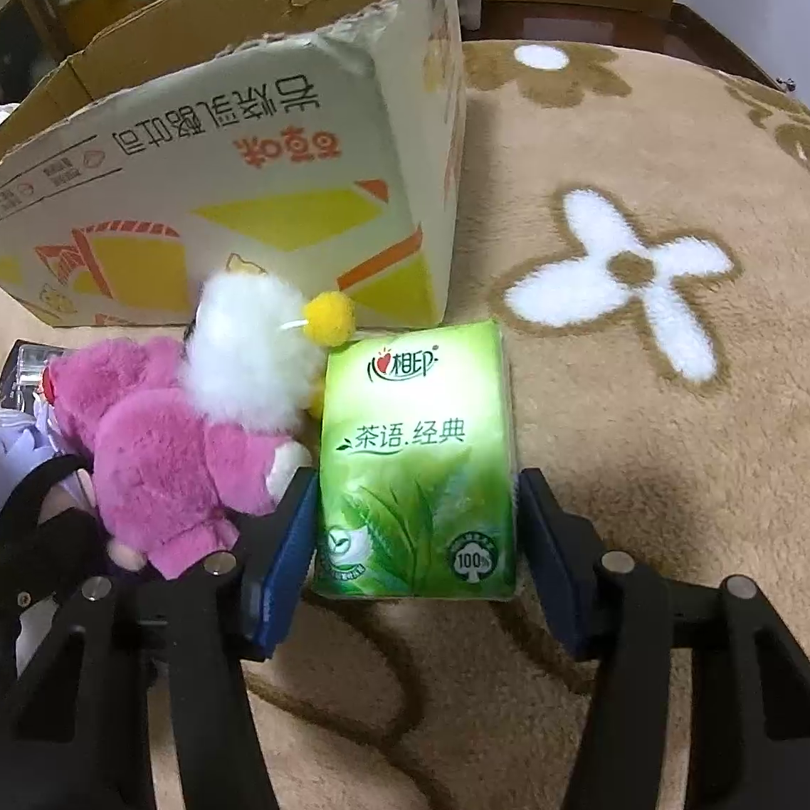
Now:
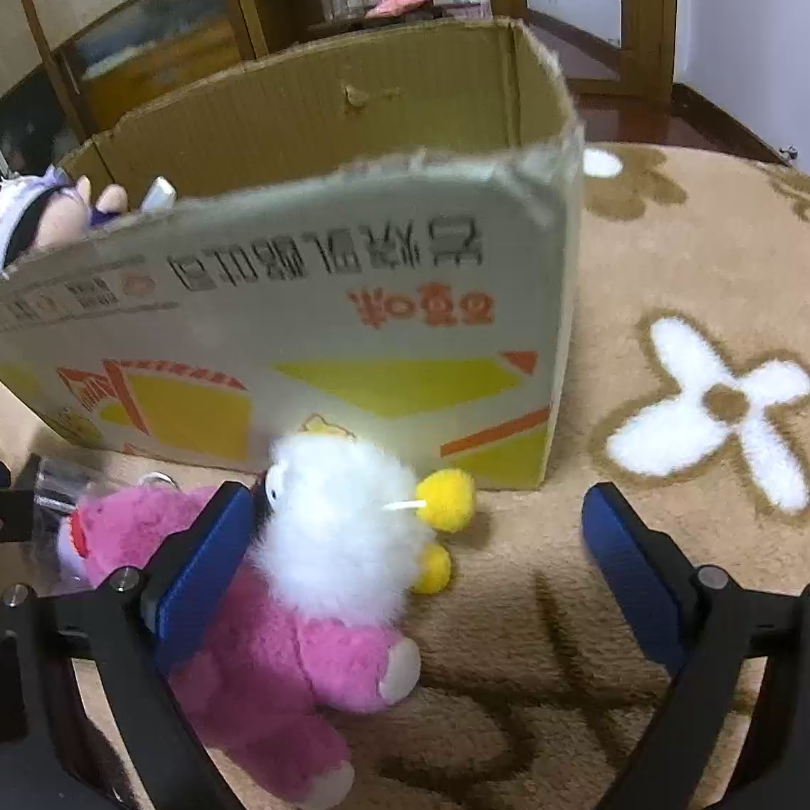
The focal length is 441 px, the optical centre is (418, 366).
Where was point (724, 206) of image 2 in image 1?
[668, 102]
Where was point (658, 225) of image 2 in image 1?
[592, 113]
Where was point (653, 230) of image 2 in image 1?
[586, 116]
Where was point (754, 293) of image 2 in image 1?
[681, 178]
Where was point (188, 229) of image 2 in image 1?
[123, 109]
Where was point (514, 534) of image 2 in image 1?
hidden
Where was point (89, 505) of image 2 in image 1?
[57, 360]
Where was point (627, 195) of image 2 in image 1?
[566, 86]
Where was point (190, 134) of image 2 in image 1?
[153, 44]
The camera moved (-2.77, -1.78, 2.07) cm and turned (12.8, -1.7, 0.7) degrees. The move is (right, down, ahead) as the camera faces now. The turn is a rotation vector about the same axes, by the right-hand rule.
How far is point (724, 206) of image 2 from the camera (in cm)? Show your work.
In image 1: (668, 102)
Lens distortion: too large to triangulate
Estimated depth ≈ 20.4 cm
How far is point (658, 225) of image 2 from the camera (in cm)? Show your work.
In image 1: (592, 113)
Lens distortion: too large to triangulate
Estimated depth ≈ 20.1 cm
